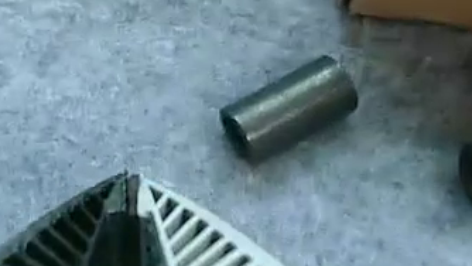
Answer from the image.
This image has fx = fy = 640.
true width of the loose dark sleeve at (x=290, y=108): 1.6 centimetres
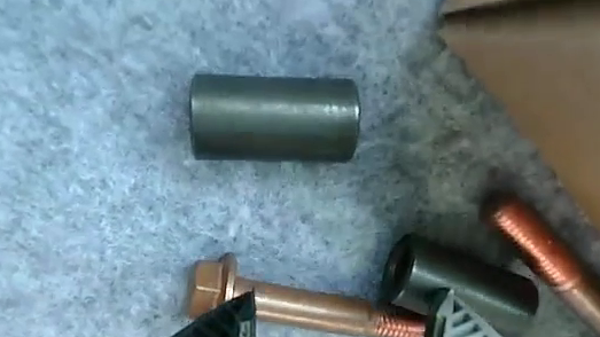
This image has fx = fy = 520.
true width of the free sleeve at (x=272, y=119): 1.7 centimetres
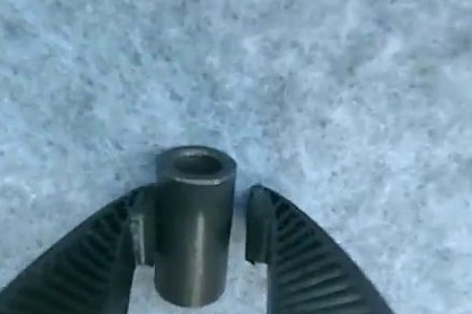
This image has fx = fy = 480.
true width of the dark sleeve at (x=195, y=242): 2.2 centimetres
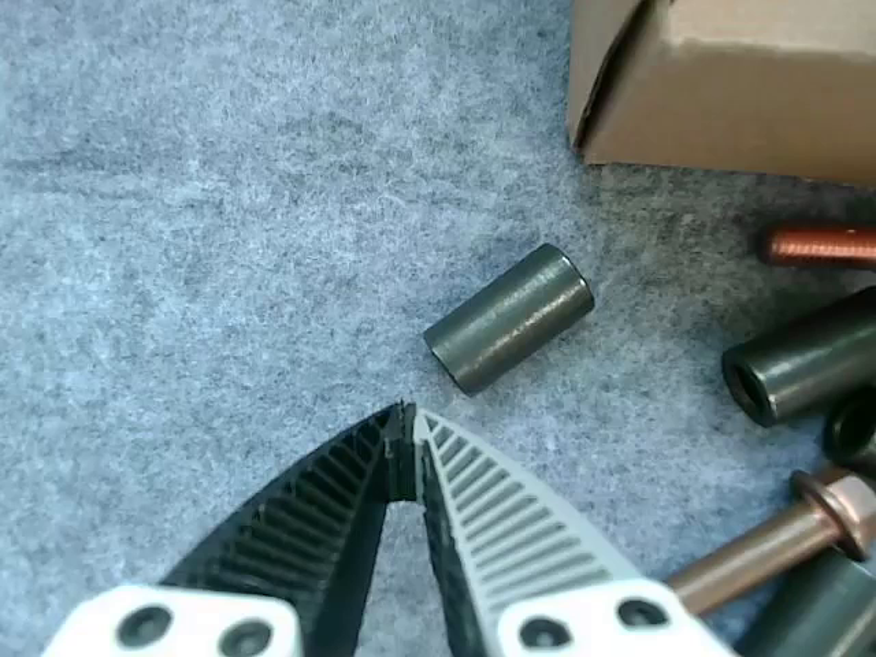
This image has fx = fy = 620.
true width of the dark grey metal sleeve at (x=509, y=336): 1.7 centimetres
